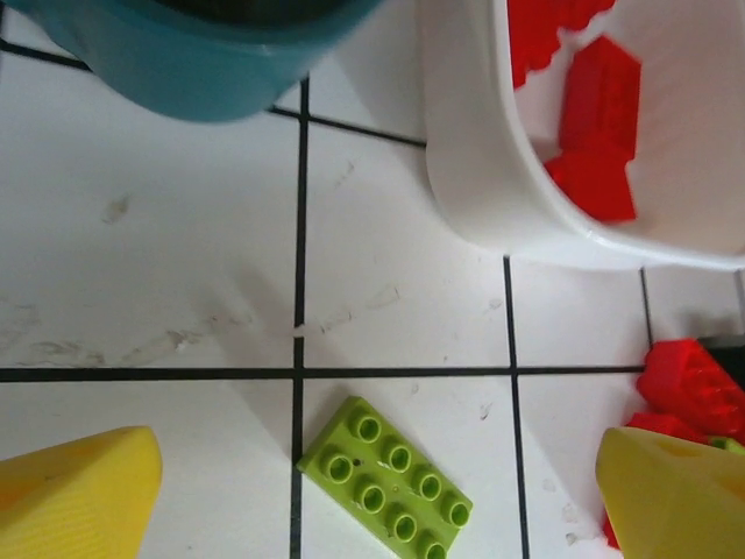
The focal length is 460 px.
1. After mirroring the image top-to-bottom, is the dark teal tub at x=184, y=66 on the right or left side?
left
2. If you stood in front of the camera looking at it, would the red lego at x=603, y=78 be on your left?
yes
